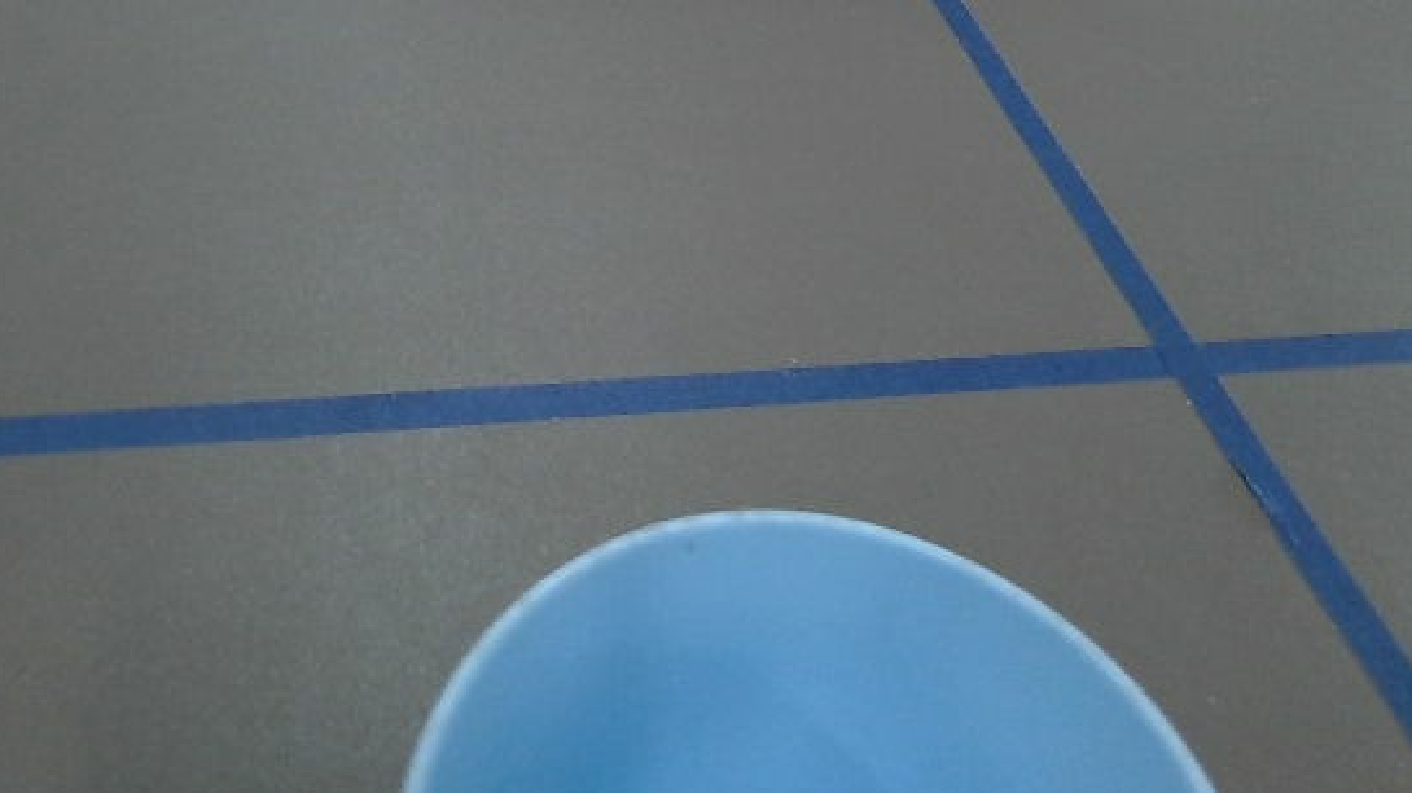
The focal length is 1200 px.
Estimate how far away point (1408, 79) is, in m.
0.379
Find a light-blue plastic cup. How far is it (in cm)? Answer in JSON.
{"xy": [757, 742], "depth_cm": 15.6}
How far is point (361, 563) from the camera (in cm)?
22.3
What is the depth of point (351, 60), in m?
0.337
